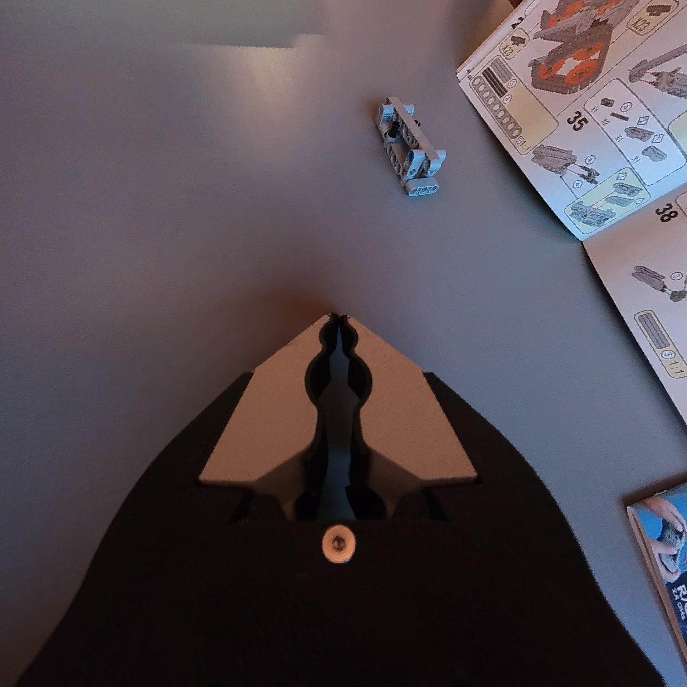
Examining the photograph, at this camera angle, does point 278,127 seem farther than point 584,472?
Yes

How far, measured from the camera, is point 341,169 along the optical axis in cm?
18.8

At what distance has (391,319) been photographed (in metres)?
0.165

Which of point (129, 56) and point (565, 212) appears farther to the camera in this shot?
point (565, 212)

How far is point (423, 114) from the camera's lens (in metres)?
0.223

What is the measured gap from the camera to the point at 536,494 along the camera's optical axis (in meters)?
0.062

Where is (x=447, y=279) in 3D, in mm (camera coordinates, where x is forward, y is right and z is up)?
(183, 66, 41)

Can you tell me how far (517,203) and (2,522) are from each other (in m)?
0.327

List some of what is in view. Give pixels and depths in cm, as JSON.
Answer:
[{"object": "grey table", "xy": [156, 193], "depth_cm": 15.3}, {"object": "small grey beam assembly", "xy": [409, 145], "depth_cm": 18.9}]

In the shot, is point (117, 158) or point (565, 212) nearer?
point (117, 158)

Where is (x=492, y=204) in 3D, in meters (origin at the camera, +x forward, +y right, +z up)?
(0.212, 0.110, 0.103)

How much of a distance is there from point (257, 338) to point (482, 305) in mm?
139

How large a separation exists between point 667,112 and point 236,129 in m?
0.254

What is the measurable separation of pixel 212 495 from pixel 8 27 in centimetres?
27.9

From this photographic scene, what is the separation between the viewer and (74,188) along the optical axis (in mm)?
144

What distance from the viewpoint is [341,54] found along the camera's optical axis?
22.1 centimetres

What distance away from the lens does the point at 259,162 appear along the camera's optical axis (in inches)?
6.87

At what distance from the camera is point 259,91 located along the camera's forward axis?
7.50 inches
